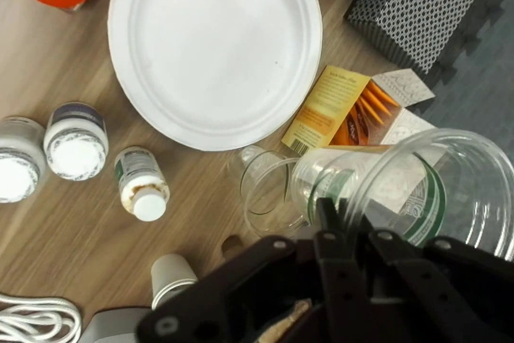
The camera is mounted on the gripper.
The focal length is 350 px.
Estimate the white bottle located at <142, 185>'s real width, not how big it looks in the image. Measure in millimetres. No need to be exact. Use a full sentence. The span of the white bottle located at <142, 185> from edge to edge is 39 millimeters.
